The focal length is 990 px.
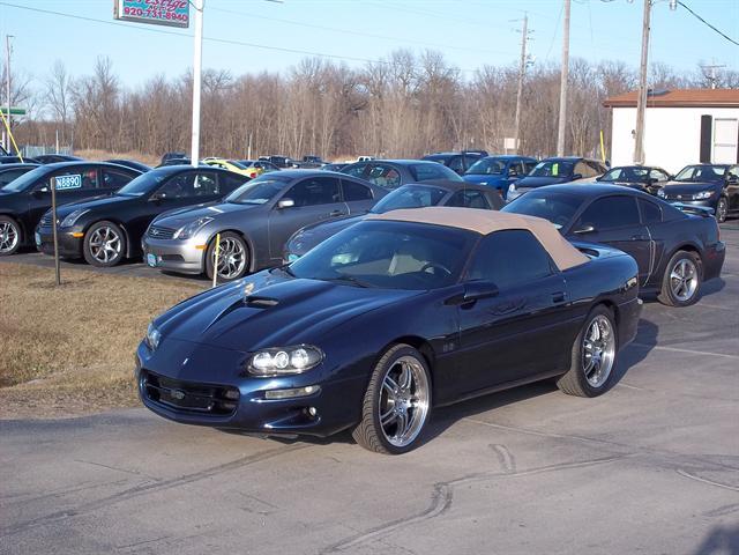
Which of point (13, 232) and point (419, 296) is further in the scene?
point (13, 232)

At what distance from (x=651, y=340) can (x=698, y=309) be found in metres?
2.40

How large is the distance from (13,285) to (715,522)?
11.1 m

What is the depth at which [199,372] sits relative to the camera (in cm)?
601

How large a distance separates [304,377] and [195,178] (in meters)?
11.6

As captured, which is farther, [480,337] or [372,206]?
[372,206]

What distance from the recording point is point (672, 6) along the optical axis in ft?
141

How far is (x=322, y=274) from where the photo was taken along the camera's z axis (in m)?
7.25

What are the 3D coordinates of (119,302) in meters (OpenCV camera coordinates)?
(-3.11, 0.31, 12.38)

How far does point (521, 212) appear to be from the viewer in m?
12.1

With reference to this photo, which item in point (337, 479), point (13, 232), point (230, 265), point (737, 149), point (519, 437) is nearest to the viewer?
point (337, 479)

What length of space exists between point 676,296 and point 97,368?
7.34 m

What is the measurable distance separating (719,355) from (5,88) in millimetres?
66655

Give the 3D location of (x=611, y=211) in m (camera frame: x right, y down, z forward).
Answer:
(2.94, -0.81, 12.10)

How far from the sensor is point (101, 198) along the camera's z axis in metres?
16.7

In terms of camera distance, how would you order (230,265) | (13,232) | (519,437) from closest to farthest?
(519,437), (230,265), (13,232)

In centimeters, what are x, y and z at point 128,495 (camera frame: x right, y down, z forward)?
(-131, 119, 543)

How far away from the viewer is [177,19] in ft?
97.7

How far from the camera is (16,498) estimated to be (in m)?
5.35

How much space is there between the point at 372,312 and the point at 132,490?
1817 millimetres

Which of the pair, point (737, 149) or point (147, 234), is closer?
point (147, 234)

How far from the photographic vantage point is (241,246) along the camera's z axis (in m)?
14.3

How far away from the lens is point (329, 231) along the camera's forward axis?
13.1 metres
